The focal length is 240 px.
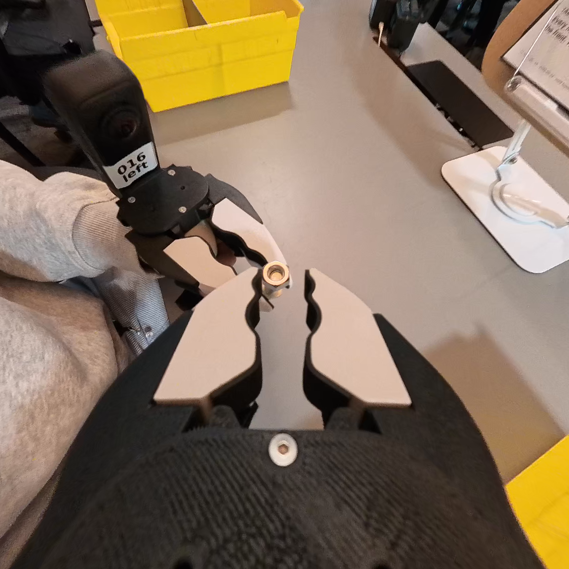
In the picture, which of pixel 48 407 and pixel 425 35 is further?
pixel 425 35

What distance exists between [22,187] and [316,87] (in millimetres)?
496

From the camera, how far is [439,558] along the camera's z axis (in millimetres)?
38

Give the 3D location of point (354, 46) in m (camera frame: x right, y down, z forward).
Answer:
(0.157, -0.535, 0.536)

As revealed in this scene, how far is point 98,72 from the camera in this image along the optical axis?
0.402ft

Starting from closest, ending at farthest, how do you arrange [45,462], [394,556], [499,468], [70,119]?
[394,556] → [70,119] → [45,462] → [499,468]

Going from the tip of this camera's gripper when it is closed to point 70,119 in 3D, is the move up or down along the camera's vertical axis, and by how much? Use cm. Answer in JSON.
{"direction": "up", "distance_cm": 8.0}

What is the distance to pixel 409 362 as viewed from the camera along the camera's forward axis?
0.248 feet

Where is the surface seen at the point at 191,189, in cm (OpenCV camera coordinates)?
(-7.8, -7.9, 19.8)

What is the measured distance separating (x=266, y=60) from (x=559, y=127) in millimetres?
425

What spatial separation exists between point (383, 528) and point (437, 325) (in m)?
0.324

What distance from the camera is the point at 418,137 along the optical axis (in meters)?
0.441

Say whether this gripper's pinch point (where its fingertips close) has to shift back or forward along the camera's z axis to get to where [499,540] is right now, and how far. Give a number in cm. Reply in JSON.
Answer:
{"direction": "back", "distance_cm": 10.3}

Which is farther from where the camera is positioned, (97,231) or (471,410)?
(471,410)

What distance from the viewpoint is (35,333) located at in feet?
0.719

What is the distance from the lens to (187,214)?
0.192 meters

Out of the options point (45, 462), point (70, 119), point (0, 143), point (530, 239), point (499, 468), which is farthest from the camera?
point (0, 143)

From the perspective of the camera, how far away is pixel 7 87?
2.410ft

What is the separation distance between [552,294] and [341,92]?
1.624 ft

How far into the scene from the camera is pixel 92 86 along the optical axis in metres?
0.121

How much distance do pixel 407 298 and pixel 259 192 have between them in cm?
26.3

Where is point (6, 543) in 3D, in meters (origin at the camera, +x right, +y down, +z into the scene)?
(-0.220, 0.204, 0.189)

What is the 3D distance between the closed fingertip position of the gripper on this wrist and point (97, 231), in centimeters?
21.4

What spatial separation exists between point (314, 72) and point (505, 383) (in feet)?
2.051

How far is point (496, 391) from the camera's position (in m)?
0.284

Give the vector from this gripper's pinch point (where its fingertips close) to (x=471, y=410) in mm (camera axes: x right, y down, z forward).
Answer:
(214, 152, 128)

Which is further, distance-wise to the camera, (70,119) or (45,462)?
(45,462)
